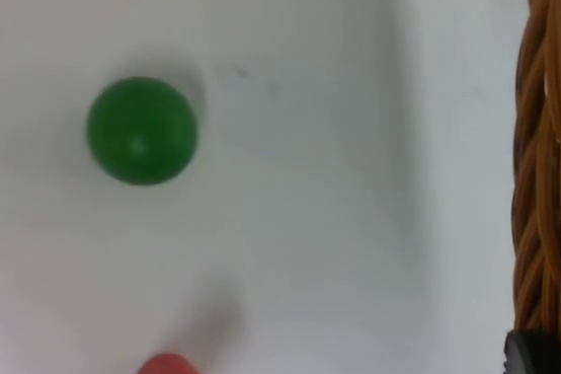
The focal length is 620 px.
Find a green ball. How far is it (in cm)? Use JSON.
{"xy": [140, 132], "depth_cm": 24.6}
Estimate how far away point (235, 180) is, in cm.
30.3
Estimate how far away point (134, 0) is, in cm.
27.8
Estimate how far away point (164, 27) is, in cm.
28.4
